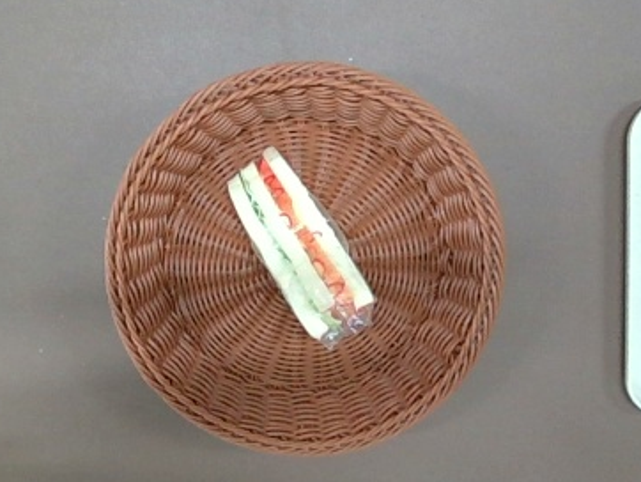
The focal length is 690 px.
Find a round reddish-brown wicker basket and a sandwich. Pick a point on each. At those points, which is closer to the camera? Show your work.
Round reddish-brown wicker basket: at (176, 339), depth ≈ 54.6 cm
Sandwich: at (303, 245), depth ≈ 45.7 cm
Compare the depths: 45.7 < 54.6
Closer: sandwich
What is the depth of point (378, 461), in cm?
59.7
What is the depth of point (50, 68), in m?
0.519
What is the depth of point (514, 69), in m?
0.524
